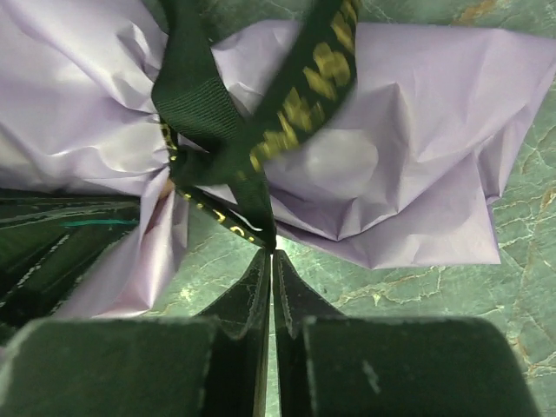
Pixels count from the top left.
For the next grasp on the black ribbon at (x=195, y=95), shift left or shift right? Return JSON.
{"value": "left"}
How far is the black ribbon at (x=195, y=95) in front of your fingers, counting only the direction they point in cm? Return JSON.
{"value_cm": 2.7}
